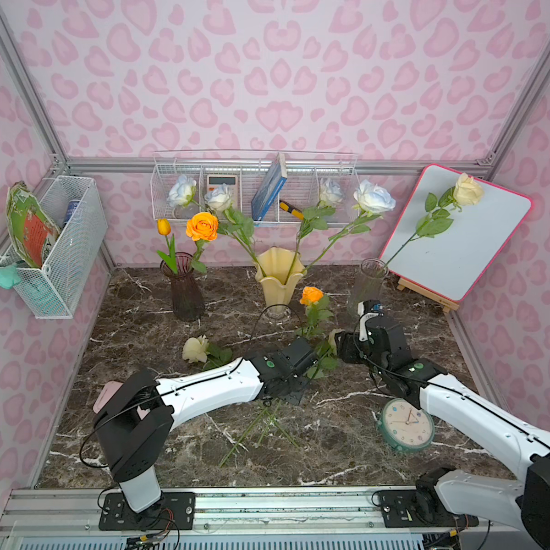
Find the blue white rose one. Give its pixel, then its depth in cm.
(182, 193), 80.5 cm
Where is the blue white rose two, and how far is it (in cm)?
(330, 193), 83.8 cm
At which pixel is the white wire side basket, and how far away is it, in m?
(53, 290), 0.745 m
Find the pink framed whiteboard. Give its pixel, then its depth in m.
(463, 263), 0.967 m
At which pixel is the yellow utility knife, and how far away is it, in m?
(294, 212), 0.991 m
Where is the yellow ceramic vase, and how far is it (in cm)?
(277, 269), 99.7 cm
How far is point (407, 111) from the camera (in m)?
0.881
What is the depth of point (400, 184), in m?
1.032
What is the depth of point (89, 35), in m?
0.752
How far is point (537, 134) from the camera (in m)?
0.837
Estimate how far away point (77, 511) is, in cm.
76.7
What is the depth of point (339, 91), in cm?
84.9
